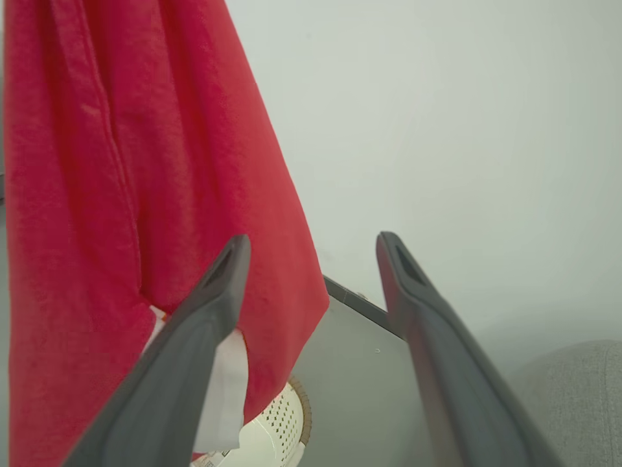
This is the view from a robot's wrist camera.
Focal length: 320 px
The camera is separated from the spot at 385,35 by 44 cm.
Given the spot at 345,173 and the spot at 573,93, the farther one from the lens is the spot at 345,173.
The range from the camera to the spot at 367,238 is 61 cm.
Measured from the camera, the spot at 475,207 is 47 cm away.
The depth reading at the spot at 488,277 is 49 cm.
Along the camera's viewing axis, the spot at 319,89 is 54 cm out.
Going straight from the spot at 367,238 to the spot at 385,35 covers 33 cm.
